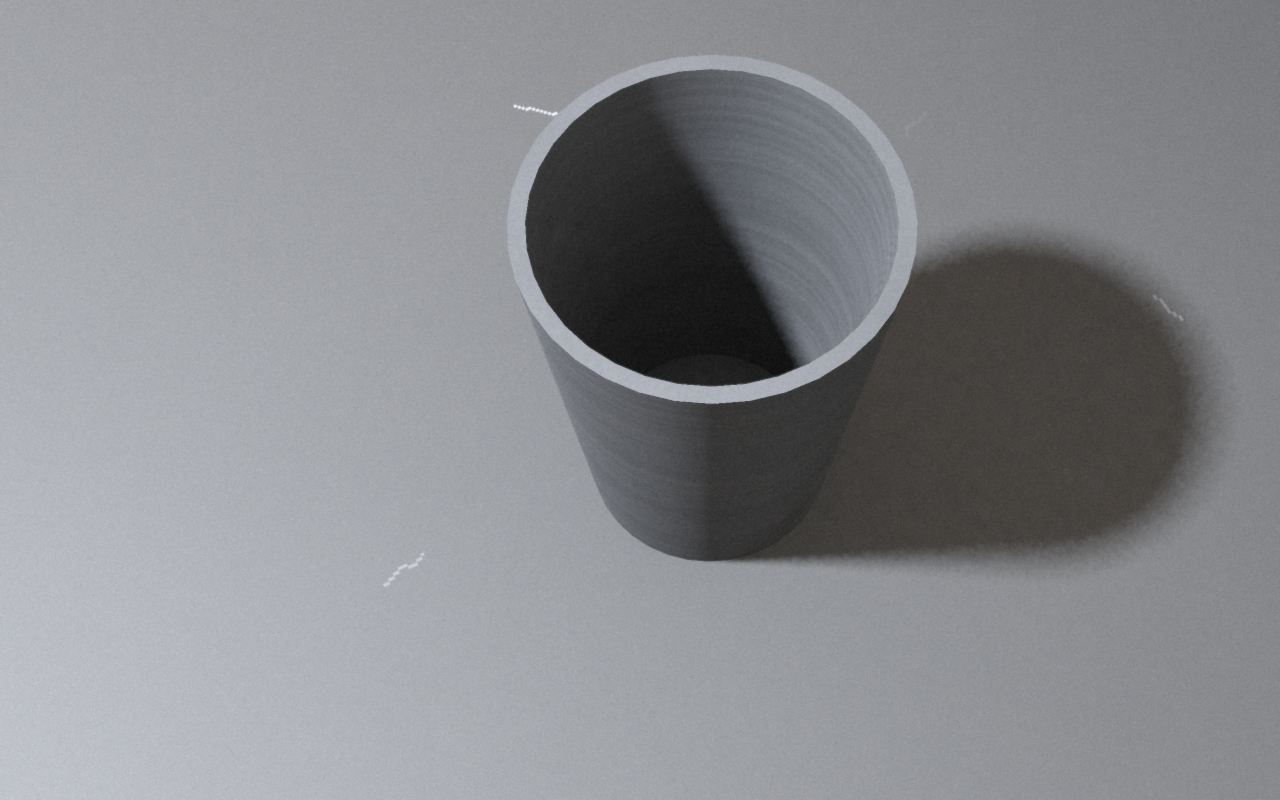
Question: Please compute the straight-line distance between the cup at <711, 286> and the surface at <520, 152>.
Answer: About 6.9 cm

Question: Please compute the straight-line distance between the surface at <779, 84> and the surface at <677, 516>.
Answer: About 8.1 cm

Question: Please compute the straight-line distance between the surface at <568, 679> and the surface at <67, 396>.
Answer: About 12.0 cm

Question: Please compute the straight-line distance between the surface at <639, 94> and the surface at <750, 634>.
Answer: About 10.8 cm

